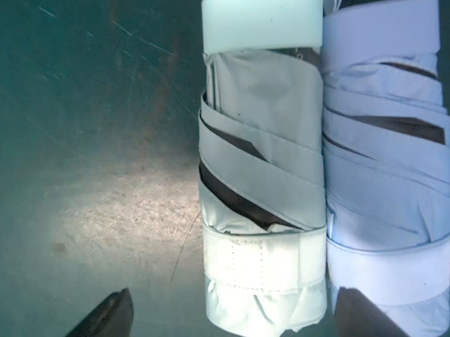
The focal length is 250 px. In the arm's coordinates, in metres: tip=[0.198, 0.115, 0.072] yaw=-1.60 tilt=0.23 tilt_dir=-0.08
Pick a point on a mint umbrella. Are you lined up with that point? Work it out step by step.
Mint umbrella: at (262, 171)
Spot straight below the gripper: (230, 263)
Error right in the picture ≈ 0.014 m
Error up in the picture ≈ 0.044 m
Picture right, in the arm's axes = (cos(yaw), sin(yaw)) = (cos(-1.60), sin(-1.60)) = (-0.029, -1.000)
Picture up, in the arm's axes = (-sin(yaw), cos(yaw)) = (1.000, -0.029)
Move = error right × picture right + error up × picture up = 0.014 × (-0.029, -1.000) + 0.044 × (1.000, -0.029) = (0.044, -0.015) m
Goal = tip + move = (0.198, 0.115) + (0.044, -0.015) = (0.242, 0.100) m
Distance to move = √(0.044² + (-0.015)²) = 0.046 m
Lined up (within 0.02 m)? 0.046 ≥ 0.02, so no
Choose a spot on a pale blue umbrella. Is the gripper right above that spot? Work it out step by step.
Pale blue umbrella: at (388, 171)
Spot straight below the gripper: (230, 263)
Error right in the picture ≈ 0.072 m
Error up in the picture ≈ 0.044 m
Picture right, in the arm's axes = (cos(yaw), sin(yaw)) = (cos(-1.60), sin(-1.60)) = (-0.029, -1.000)
Picture up, in the arm's axes = (-sin(yaw), cos(yaw)) = (1.000, -0.029)
Move = error right × picture right + error up × picture up = 0.072 × (-0.029, -1.000) + 0.044 × (1.000, -0.029) = (0.042, -0.073) m
Goal = tip + move = (0.198, 0.115) + (0.042, -0.073) = (0.240, 0.042) m
Distance to move = √(0.042² + (-0.073)²) = 0.084 m
Lined up (within 0.02 m)? 0.084 ≥ 0.02, so no
